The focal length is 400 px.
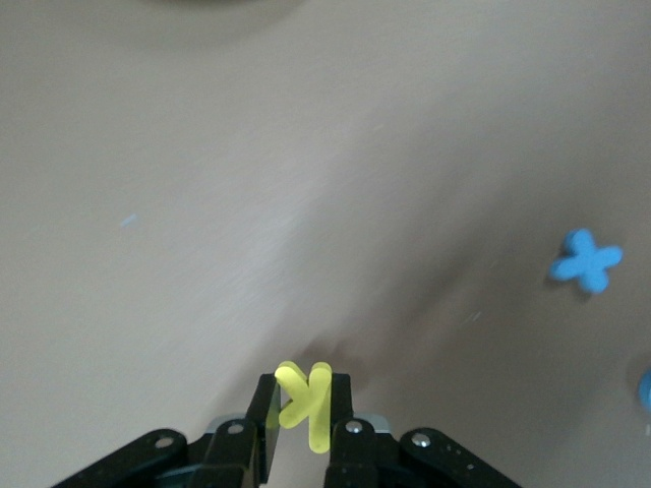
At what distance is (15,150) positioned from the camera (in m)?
0.202

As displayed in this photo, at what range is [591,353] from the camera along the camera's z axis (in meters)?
0.188

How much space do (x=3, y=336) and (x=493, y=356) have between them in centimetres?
25.0

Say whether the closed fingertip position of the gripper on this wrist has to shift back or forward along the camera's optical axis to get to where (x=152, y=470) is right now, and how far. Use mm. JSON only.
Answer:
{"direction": "back", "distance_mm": 64}

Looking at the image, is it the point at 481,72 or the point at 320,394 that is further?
the point at 481,72

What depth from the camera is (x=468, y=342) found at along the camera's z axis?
191mm

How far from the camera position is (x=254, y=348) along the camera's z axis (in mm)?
196

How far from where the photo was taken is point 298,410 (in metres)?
0.151

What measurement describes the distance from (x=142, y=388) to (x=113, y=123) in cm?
13.6

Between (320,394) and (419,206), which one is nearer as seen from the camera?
(320,394)

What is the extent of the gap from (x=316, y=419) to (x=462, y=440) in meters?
0.086

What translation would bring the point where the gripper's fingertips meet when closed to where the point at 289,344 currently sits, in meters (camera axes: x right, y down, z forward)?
(-0.009, -0.015, 0.031)

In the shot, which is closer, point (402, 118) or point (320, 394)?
point (320, 394)

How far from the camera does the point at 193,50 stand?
0.196 meters

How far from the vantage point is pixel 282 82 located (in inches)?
7.61

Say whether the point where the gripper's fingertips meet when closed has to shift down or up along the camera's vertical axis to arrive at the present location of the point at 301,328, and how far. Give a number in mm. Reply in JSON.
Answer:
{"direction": "up", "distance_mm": 23}

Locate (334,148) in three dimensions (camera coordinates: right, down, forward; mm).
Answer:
(3, -49, 193)

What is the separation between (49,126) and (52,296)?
87 millimetres

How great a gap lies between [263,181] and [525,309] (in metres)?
0.141

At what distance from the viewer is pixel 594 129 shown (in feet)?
0.609

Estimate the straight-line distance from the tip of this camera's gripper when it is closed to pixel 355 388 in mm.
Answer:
38

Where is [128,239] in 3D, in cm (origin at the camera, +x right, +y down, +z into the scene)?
(-10.1, -0.5, 19.9)

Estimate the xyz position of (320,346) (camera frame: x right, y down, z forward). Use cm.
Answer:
(-0.4, 4.8, 19.4)

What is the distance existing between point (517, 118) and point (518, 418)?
0.145m

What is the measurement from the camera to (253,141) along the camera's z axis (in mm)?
195
